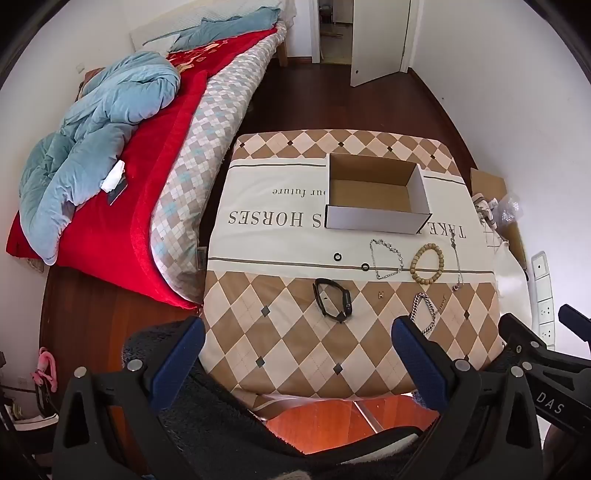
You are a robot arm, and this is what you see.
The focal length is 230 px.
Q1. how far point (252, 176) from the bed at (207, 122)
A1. 28.4 cm

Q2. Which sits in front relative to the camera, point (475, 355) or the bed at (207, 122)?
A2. Point (475, 355)

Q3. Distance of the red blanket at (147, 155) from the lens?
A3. 45.9 cm

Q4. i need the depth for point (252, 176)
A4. 46.3 cm

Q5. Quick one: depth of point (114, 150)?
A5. 44.9 cm

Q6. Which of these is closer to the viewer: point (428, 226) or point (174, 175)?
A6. Point (428, 226)

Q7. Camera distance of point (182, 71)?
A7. 77.1 cm

